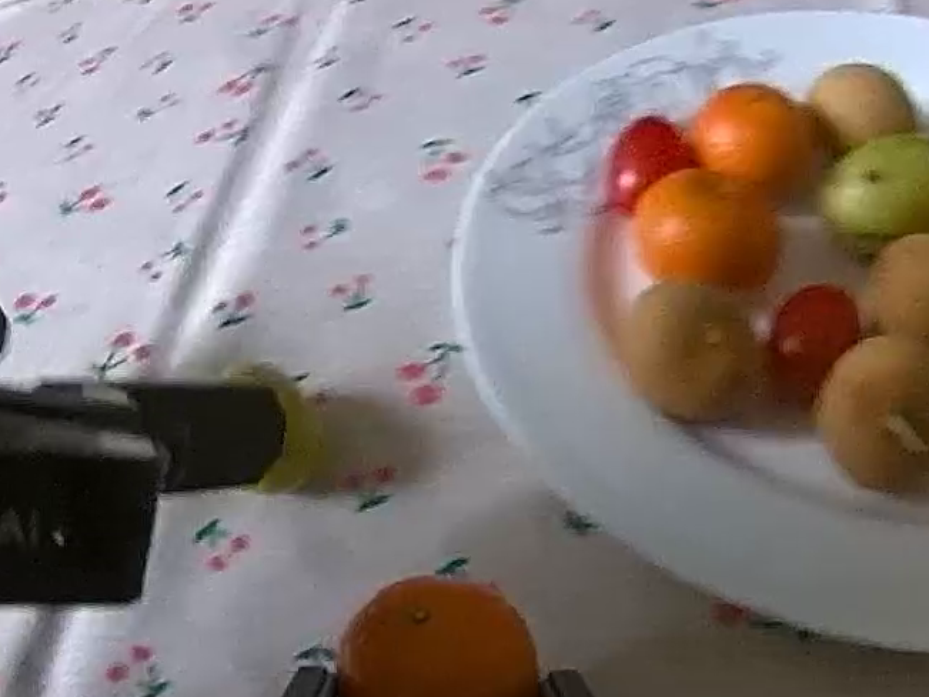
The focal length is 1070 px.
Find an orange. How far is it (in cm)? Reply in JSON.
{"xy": [434, 667], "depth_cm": 12.7}
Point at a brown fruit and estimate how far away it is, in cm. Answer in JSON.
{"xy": [886, 416], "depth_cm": 17.9}
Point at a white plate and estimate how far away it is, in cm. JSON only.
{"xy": [744, 512], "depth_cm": 18.9}
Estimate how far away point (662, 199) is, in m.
0.221
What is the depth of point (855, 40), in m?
0.276
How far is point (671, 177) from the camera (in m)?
0.225
